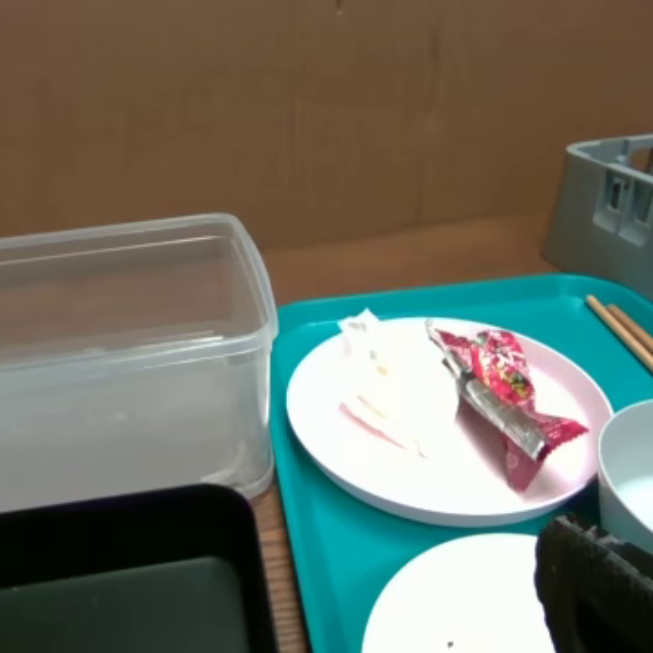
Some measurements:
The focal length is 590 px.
**Question:** Would tapping the chopstick at pixel x=610, y=320 from the left move it closer to the middle of the image?
[A] yes [B] no
**Answer:** [B] no

**Question:** Would a person facing the camera need to reach to their right to get the chopstick at pixel x=610, y=320?
[A] no [B] yes
**Answer:** [A] no

